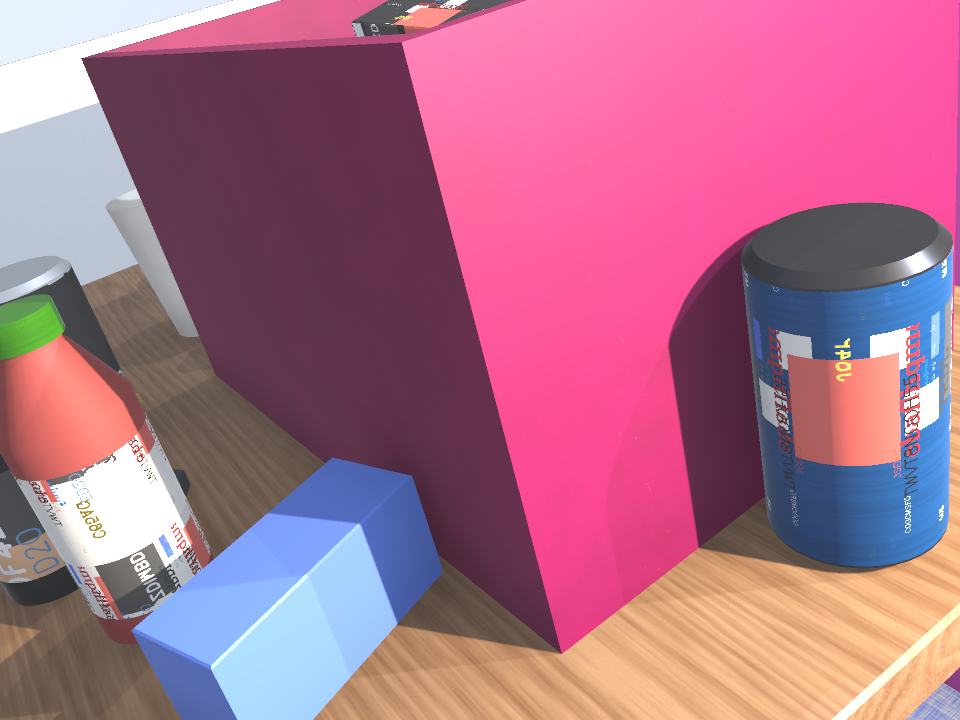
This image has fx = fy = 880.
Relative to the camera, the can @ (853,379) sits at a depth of 0.285 m.
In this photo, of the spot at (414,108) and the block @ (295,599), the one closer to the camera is the spot at (414,108).
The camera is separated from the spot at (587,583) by 0.322 m.
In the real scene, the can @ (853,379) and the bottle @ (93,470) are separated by 0.283 m, point to point.
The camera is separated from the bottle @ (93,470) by 0.347 m.
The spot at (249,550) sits 0.335 m from the camera.
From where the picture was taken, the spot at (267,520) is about 0.350 m away.
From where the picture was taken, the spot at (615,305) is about 0.293 m away.
